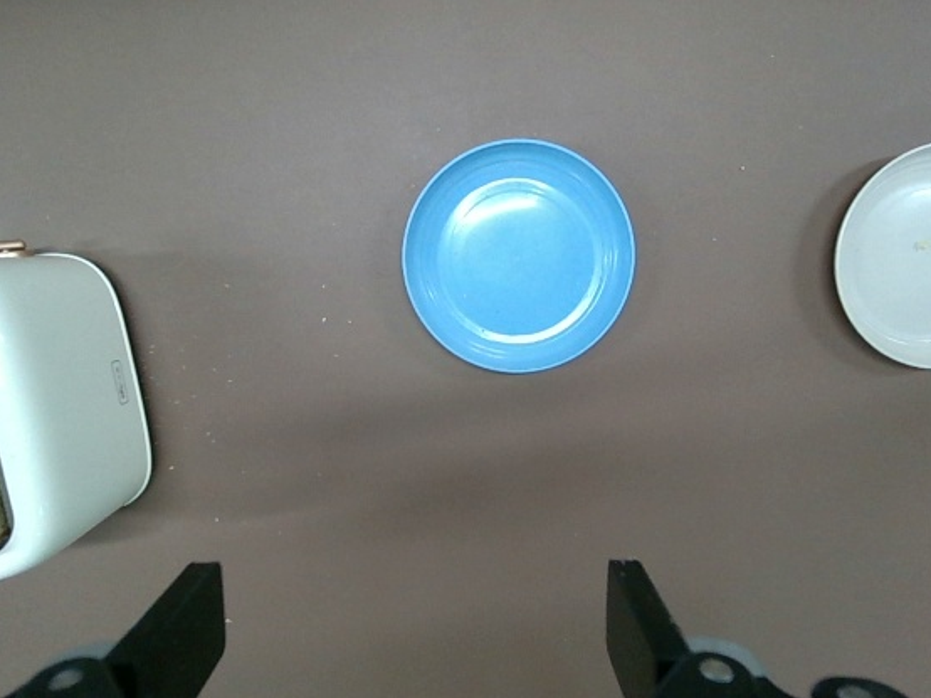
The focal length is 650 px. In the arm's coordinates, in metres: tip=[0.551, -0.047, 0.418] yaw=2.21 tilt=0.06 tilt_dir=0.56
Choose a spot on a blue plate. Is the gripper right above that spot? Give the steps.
Blue plate: at (518, 253)
Spot straight below the gripper: (449, 330)
Error right in the image ≈ 0.062 m
Error up in the image ≈ 0.066 m
Image right, in the arm's axes = (cos(yaw), sin(yaw)) = (cos(2.21), sin(2.21)) = (-0.597, 0.803)
Image up, in the arm's axes = (-sin(yaw), cos(yaw)) = (-0.803, -0.597)
Move = error right × image right + error up × image up = 0.062 × (-0.597, 0.803) + 0.066 × (-0.803, -0.597) = (-0.090, 0.010) m
Goal = tip + move = (0.551, -0.047) + (-0.090, 0.010) = (0.461, -0.037) m
Distance to move = √((-0.090)² + 0.010²) = 0.091 m
Lined up (within 0.02 m)? 0.091 ≥ 0.02, so no
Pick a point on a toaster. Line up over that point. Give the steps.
Toaster: at (14, 317)
Spot straight below the gripper: (449, 330)
Error right in the image ≈ -0.291 m
Error up in the image ≈ 0.036 m
Image right, in the arm's axes = (cos(yaw), sin(yaw)) = (cos(2.21), sin(2.21)) = (-0.597, 0.803)
Image up, in the arm's axes = (-sin(yaw), cos(yaw)) = (-0.803, -0.597)
Move = error right × image right + error up × image up = -0.291 × (-0.597, 0.803) + 0.036 × (-0.803, -0.597) = (0.145, -0.255) m
Goal = tip + move = (0.551, -0.047) + (0.145, -0.255) = (0.696, -0.302) m
Distance to move = √(0.145² + (-0.255)²) = 0.293 m
Lined up to begin with (within 0.02 m)? 0.293 ≥ 0.02, so no
